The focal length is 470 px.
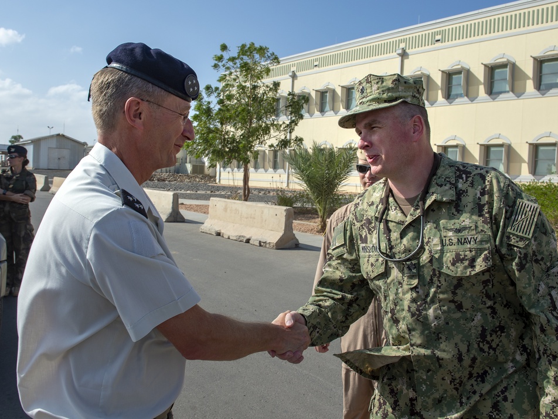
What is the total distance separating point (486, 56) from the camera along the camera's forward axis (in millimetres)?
26350

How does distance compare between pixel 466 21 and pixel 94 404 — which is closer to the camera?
pixel 94 404

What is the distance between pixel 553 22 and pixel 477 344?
27.5 meters

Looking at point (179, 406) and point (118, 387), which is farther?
point (179, 406)

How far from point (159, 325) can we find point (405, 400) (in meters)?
1.23

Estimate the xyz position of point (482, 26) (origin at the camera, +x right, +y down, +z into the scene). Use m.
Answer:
(11.40, -10.26, 26.61)

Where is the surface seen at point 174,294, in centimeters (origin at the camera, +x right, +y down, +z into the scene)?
(-34, 28, 154)

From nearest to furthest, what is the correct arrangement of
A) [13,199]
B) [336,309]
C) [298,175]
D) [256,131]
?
[336,309], [13,199], [298,175], [256,131]

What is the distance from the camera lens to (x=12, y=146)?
7505 mm

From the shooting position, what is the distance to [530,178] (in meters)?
25.0

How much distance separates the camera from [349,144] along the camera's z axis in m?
18.4

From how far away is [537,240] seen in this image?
6.13 ft

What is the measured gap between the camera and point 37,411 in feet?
5.17

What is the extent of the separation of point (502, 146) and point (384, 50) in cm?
1011

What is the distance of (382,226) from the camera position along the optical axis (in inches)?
91.0

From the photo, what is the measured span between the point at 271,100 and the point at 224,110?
2.07 meters

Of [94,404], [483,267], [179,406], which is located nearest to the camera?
[94,404]

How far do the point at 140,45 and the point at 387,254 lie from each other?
1.40 m

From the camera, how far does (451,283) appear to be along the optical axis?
79.7 inches

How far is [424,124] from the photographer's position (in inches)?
89.2

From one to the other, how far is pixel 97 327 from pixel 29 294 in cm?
28

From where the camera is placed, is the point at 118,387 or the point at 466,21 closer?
the point at 118,387

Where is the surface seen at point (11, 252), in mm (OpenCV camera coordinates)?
(-4058, 653, 7136)
